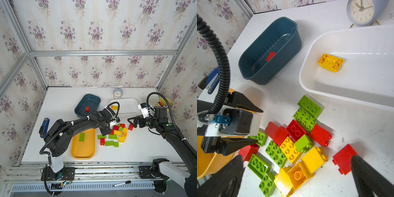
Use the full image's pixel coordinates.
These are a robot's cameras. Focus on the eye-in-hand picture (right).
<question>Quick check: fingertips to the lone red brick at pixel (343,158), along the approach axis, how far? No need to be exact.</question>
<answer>Approximately 7cm</answer>
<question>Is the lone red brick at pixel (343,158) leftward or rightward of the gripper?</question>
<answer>Right</answer>
